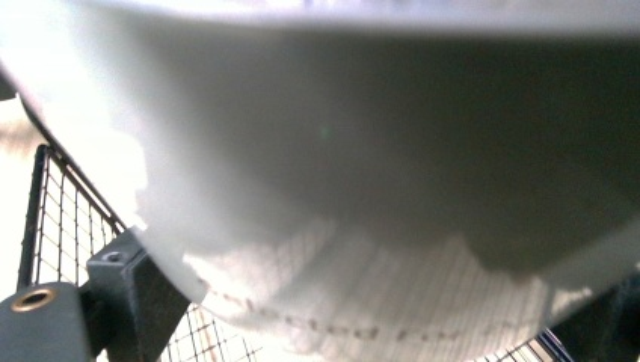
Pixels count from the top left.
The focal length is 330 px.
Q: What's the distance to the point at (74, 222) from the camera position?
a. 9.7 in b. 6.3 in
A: a
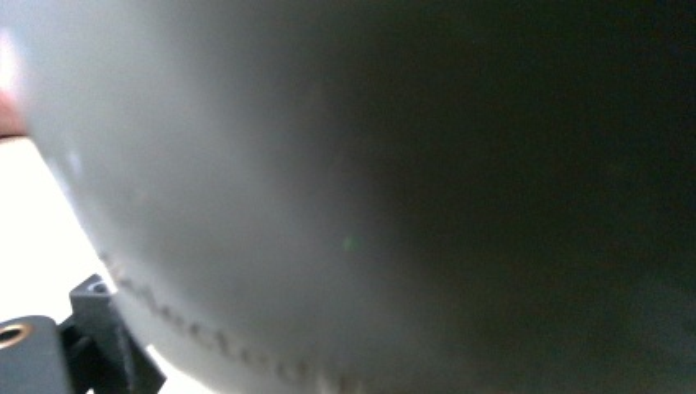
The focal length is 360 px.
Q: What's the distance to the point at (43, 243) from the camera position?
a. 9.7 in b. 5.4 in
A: a
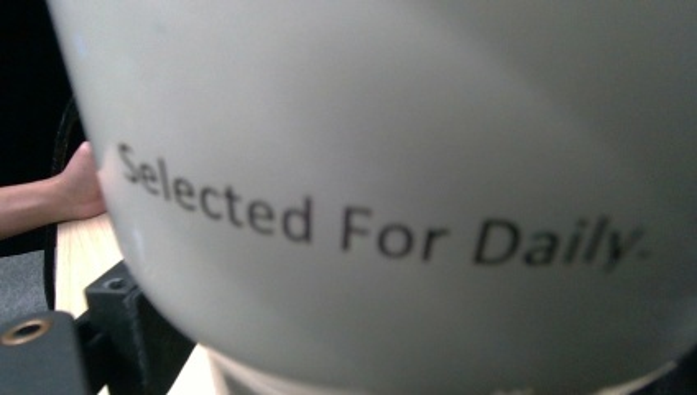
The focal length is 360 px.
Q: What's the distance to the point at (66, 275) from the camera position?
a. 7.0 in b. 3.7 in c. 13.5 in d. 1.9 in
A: c
